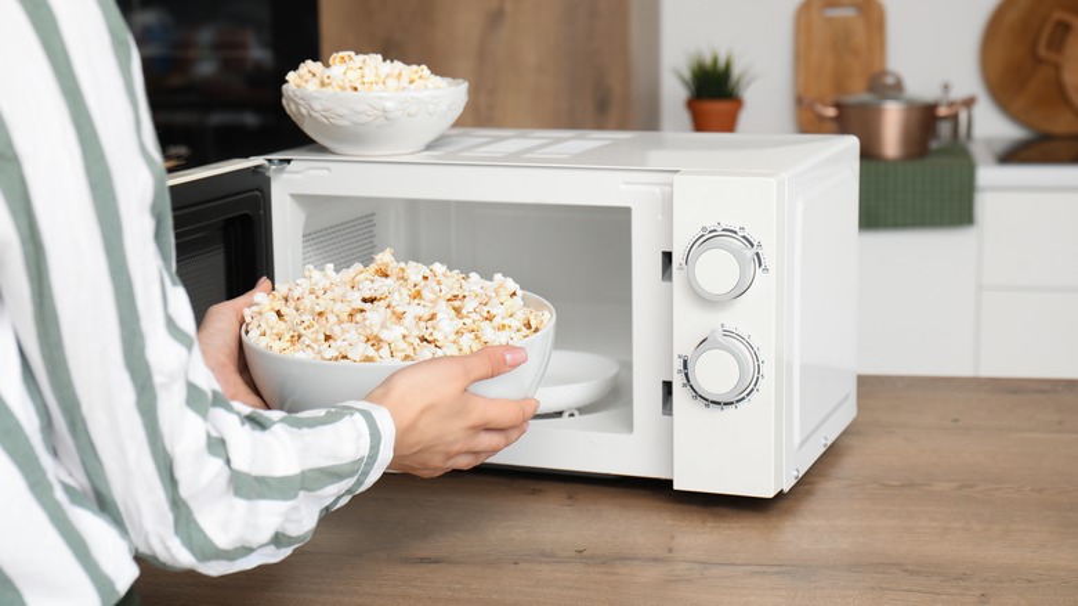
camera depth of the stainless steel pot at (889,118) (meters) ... 3.246
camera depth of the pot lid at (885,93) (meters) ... 3.379
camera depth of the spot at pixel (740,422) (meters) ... 1.874
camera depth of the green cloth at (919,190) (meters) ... 3.193
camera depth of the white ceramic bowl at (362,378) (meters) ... 1.707
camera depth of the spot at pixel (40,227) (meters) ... 1.417
